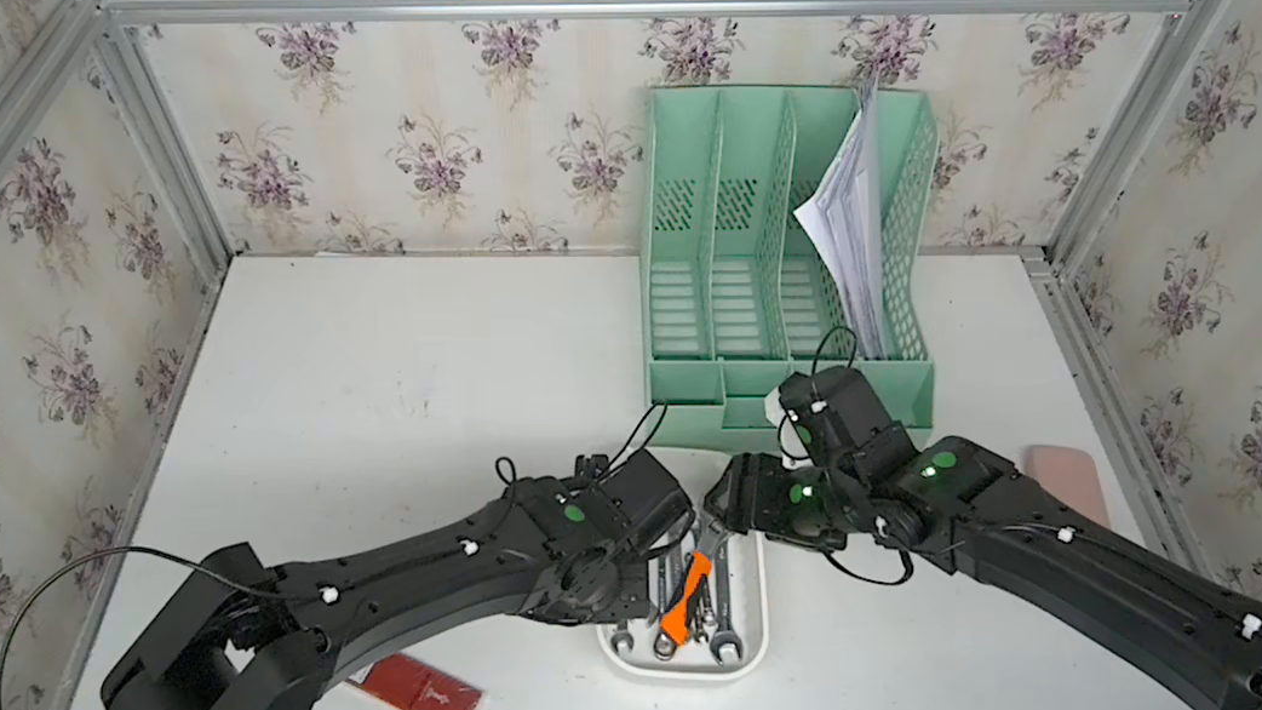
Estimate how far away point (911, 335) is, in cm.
105.7
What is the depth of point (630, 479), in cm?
67.8
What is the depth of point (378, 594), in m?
0.49
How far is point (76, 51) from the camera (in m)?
0.89
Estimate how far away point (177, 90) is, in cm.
107.0
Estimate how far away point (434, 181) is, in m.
1.19
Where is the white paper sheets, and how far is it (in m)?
(841, 209), 0.909 m
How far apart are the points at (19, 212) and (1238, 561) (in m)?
1.31
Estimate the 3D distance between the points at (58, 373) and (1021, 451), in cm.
106.7
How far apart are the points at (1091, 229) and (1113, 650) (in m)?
0.87
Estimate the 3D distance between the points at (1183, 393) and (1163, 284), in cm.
13.3
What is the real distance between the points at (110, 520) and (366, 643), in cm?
68.8
